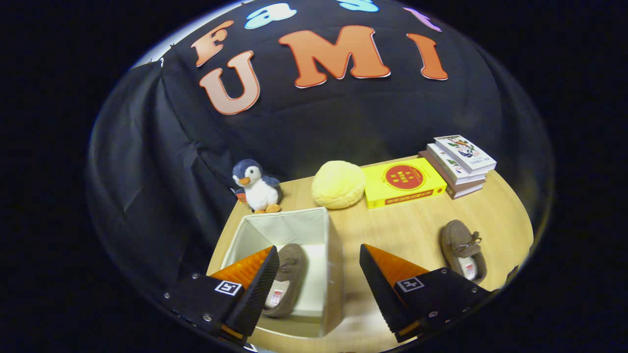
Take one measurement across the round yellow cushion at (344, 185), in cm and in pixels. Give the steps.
Real size ~ 15.8 cm
Edge pixels: (311, 185), (366, 185)
Apparent size = 366 - 311 = 55 px
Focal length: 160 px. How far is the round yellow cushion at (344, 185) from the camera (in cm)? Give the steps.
Depth = focal length * real size / apparent size = 160 * 15.8 / 55 = 46.0 cm
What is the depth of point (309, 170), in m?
0.77
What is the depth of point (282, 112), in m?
0.57
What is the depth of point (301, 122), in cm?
60.3
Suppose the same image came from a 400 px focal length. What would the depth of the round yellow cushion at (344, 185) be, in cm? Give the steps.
Depth = focal length * real size / apparent size = 400 * 15.8 / 55 = 114.9 cm
